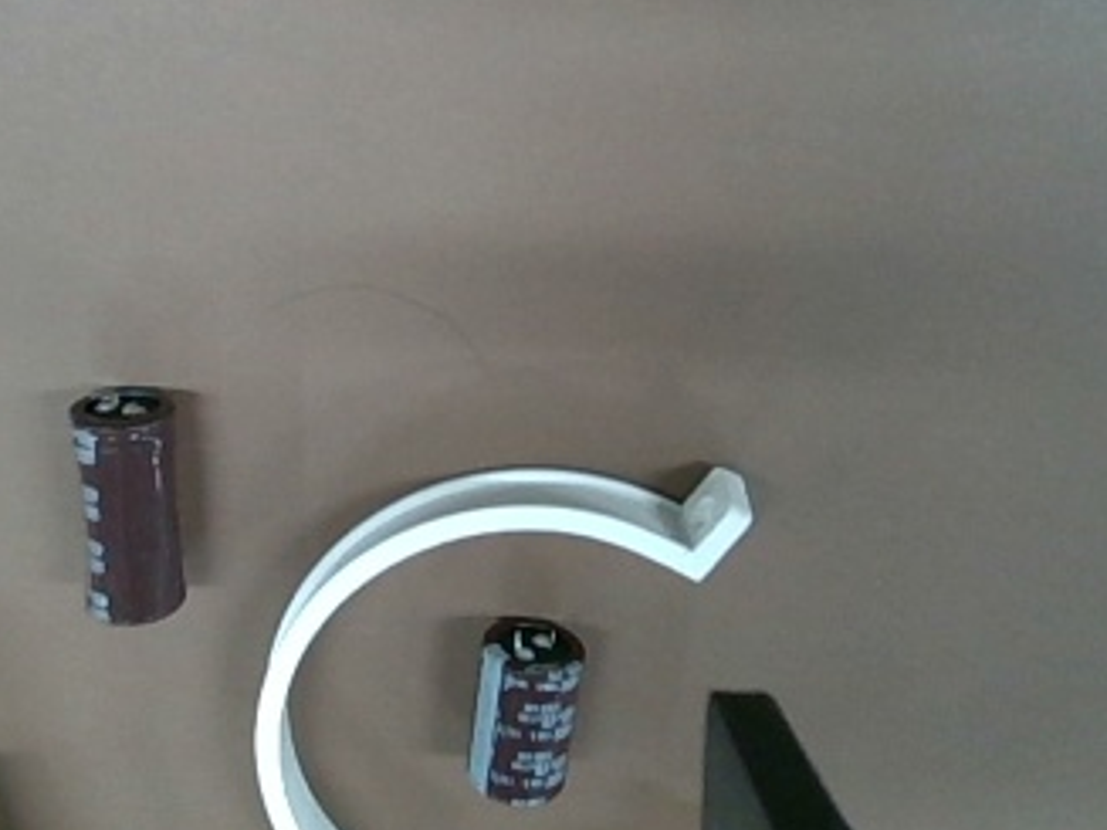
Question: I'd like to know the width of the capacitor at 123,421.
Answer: 0.9 in, roughly.

